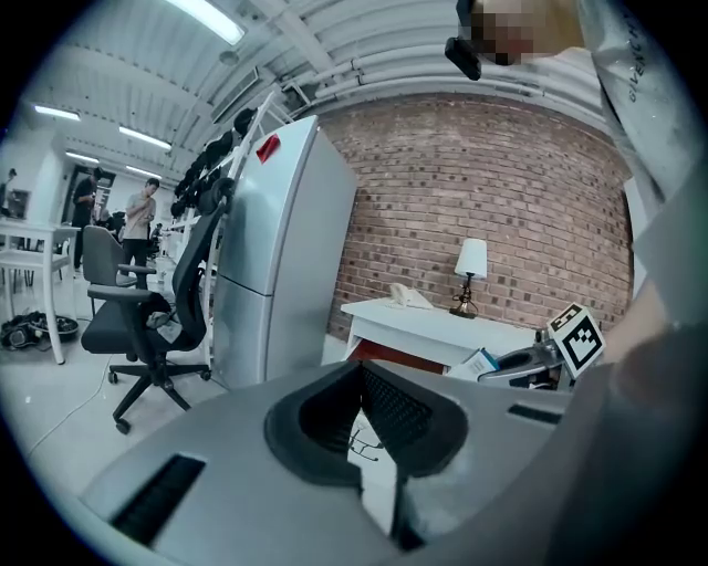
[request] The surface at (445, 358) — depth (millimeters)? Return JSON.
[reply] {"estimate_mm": 384}
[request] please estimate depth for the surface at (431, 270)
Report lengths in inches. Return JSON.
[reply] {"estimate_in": 35.8}
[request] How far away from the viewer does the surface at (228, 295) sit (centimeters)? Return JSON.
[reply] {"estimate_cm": 72.4}
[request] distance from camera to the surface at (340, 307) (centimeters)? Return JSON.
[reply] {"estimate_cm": 114.1}
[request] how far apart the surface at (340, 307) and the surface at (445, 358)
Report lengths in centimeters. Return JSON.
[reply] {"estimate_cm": 83.2}
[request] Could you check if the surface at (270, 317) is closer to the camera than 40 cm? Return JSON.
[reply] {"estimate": false}
